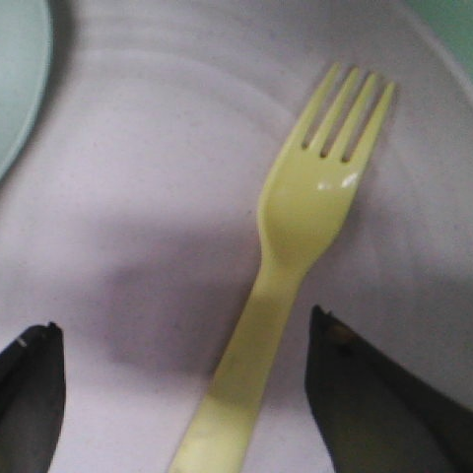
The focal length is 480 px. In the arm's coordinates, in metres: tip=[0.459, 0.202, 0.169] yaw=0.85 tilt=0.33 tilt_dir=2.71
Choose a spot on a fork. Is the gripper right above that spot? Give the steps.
Fork: at (310, 184)
Spot straight below the gripper: (196, 318)
Error right in the picture ≈ 0.035 m
Error up in the picture ≈ 0.042 m
Picture right, in the arm's axes = (cos(yaw), sin(yaw)) = (cos(0.85), sin(0.85)) = (0.660, 0.751)
Picture up, in the arm's axes = (-sin(yaw), cos(yaw)) = (-0.751, 0.660)
Move = error right * picture right + error up * picture up = 0.035 * (0.660, 0.751) + 0.042 * (-0.751, 0.660) = (-0.008, 0.054) m
New position = tip + move = (0.459, 0.202) + (-0.008, 0.054) = (0.451, 0.256) m
Distance to move = sqrt((-0.008)^2 + 0.054^2) = 0.055 m
Lined up (within 0.02 m)? 0.055 >= 0.02, so no
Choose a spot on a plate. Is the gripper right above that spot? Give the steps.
Plate: at (115, 236)
Spot straight below the gripper: (196, 318)
Error right in the picture ≈ -0.025 m
Error up in the picture ≈ 0.026 m
Picture right, in the arm's axes = (cos(yaw), sin(yaw)) = (cos(0.85), sin(0.85)) = (0.660, 0.751)
Picture up, in the arm's axes = (-sin(yaw), cos(yaw)) = (-0.751, 0.660)
Move = error right * picture right + error up * picture up = -0.025 * (0.660, 0.751) + 0.026 * (-0.751, 0.660) = (-0.036, -0.002) m
New position = tip + move = (0.459, 0.202) + (-0.036, -0.002) = (0.423, 0.200) m
Distance to move = sqrt((-0.036)^2 + (-0.002)^2) = 0.036 m
Lined up (within 0.02 m)? 0.036 >= 0.02, so no
